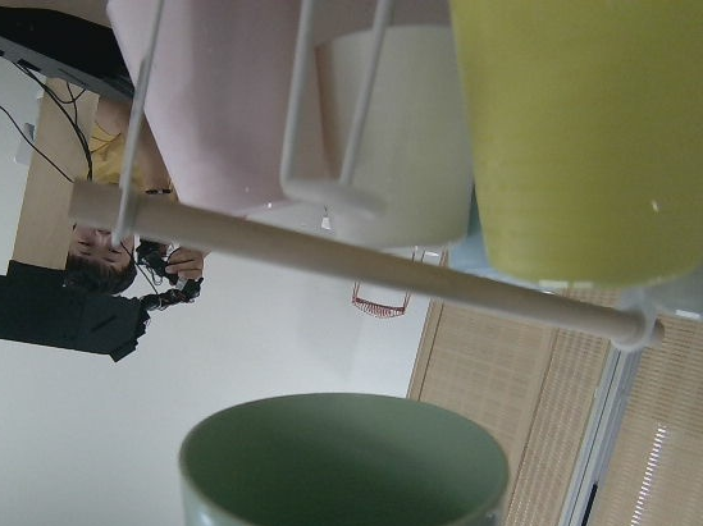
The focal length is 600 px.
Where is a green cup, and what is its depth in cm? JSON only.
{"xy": [343, 511], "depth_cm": 16.7}
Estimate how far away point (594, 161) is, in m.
0.142
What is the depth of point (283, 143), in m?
0.207
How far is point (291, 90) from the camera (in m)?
0.203
